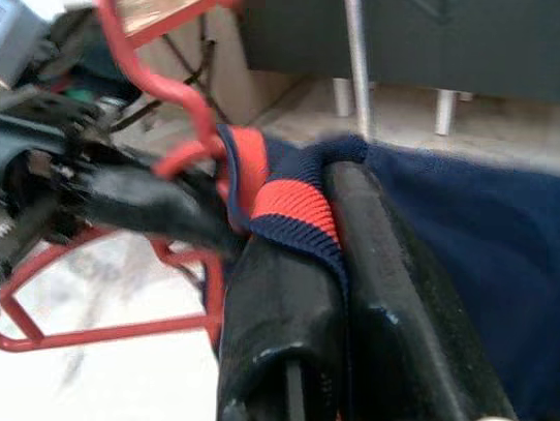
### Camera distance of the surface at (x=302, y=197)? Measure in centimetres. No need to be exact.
Roughly 7 cm from the viewpoint.

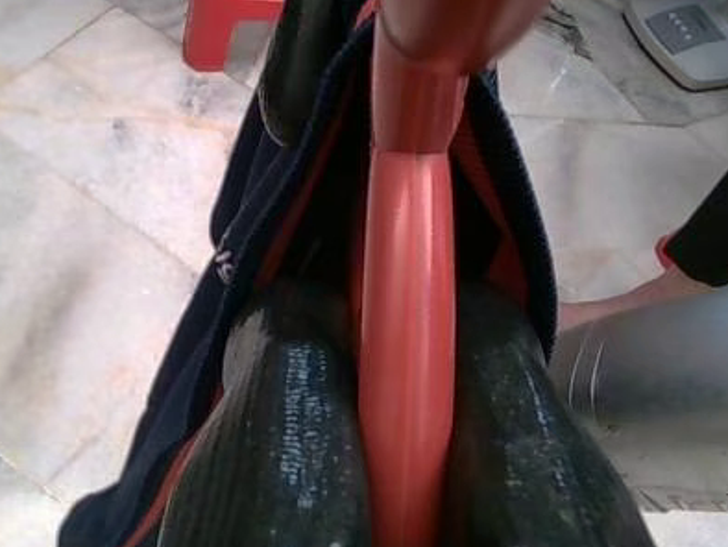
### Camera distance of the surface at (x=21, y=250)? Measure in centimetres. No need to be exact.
Roughly 92 cm from the viewpoint.

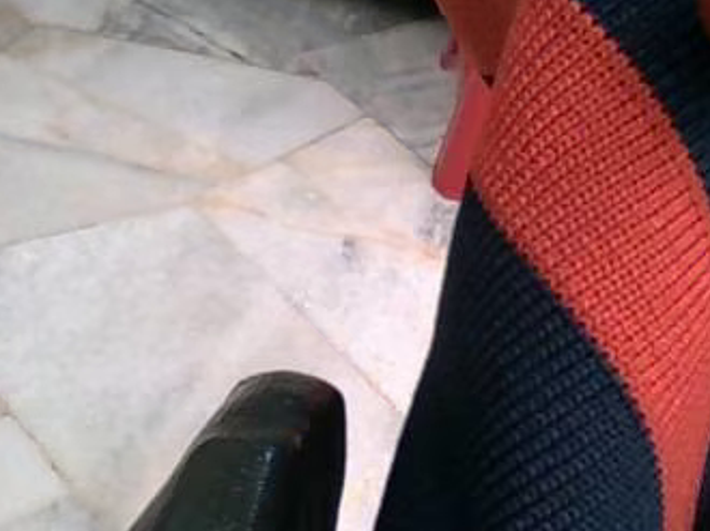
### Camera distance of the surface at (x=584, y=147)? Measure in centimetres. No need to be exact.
Roughly 6 cm from the viewpoint.

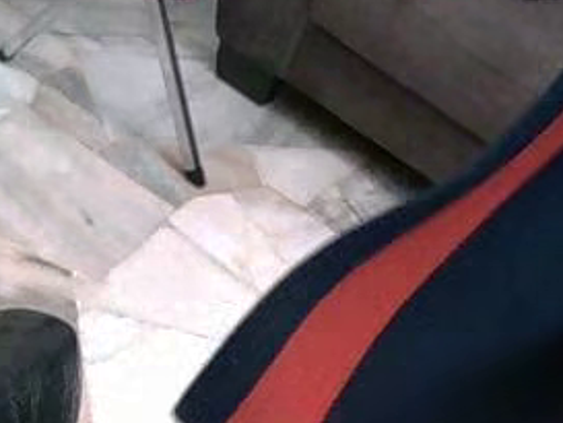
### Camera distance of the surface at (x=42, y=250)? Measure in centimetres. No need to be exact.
Roughly 112 cm from the viewpoint.

